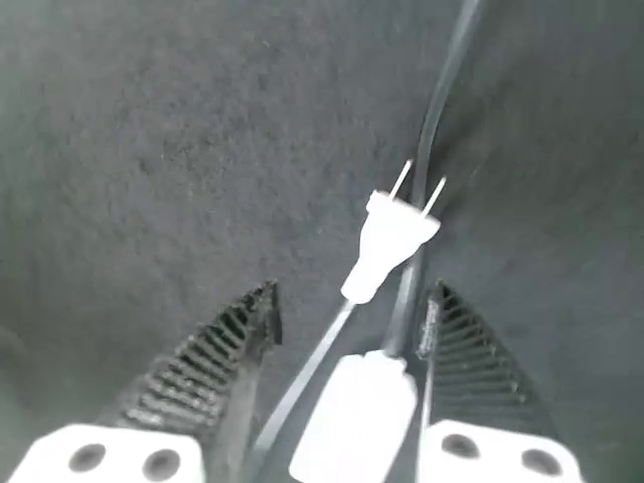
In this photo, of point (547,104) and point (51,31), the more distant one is point (51,31).
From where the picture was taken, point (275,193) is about 17.2 centimetres away.
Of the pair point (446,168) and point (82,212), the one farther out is point (82,212).
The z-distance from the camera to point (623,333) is 15.8 centimetres.
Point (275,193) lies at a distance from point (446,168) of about 6.2 centimetres.
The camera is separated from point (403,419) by 17.2 centimetres.
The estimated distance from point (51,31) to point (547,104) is 18.2 centimetres.
